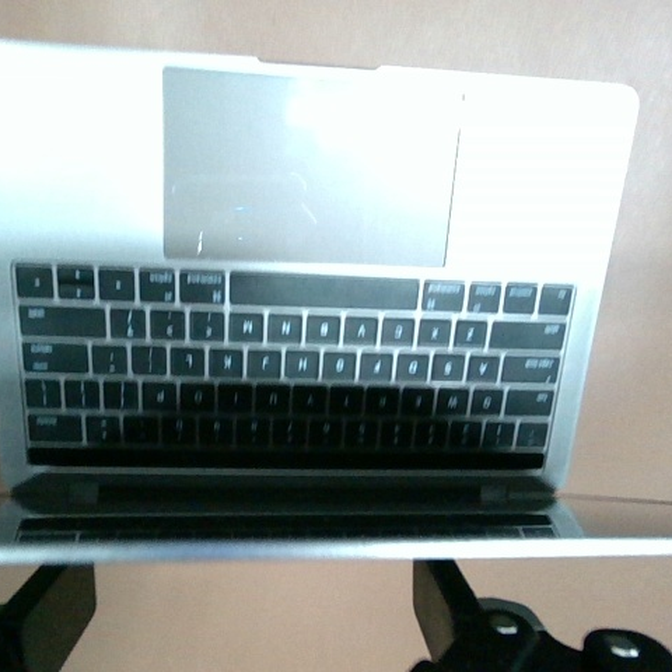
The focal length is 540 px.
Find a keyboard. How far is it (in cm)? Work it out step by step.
Position in the image: (156, 364)
Opposite edges: (20, 363), (559, 377)
Span in the image = sqrt((559 - 20)**2 + (377 - 363)**2) = 539 px
True span ~ 27.4 cm
Depth = focal length * true span / span in the image = 540 * 27.4 / 539 = 27.5 cm
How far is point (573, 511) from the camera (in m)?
0.310
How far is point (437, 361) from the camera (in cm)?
27.8
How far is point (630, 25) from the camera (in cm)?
25.0
